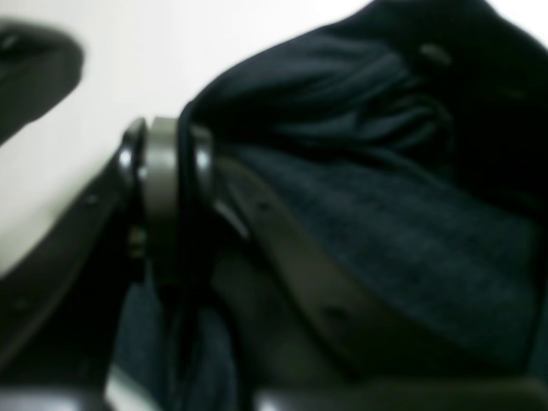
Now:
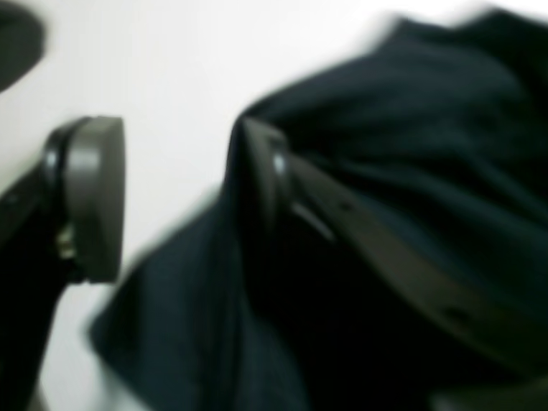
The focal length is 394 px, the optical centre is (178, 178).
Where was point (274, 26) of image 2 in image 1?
[222, 43]
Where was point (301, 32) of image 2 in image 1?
[244, 45]
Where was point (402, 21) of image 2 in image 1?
[323, 24]
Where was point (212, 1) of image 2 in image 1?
[170, 30]
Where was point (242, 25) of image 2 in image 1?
[196, 46]
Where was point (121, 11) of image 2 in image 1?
[95, 48]
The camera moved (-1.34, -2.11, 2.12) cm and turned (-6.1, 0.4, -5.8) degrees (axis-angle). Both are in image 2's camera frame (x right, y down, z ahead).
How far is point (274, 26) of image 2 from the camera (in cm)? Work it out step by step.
In image 1: (222, 43)
Lens distortion: small
Without the rotation = (222, 43) rotated by (6.1, -0.4, 5.8) degrees = (237, 0)
Disparity in x = 237 - 274 = -37 px
Pixels from centre = 237 - 178 = 59 px
Depth = (focal length * move right - pixels from centre * move ahead) / disparity = (394 * (-1.34) - 59 * 2.12) / (-37) = (-527.96 - 125.08) / (-37) = -653.04 / (-37) = 17.6 cm
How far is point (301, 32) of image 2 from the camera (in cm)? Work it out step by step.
In image 1: (244, 45)
Lens distortion: small
Without the rotation = (244, 45) rotated by (6.1, -0.4, 5.8) degrees = (260, 4)
Disparity in x = 260 - 301 = -41 px
Pixels from centre = 260 - 178 = 82 px
Depth = (focal length * move right - pixels from centre * move ahead) / disparity = (394 * (-1.34) - 82 * 2.12) / (-41) = (-527.96 - 173.84) / (-41) = -701.8 / (-41) = 17.1 cm
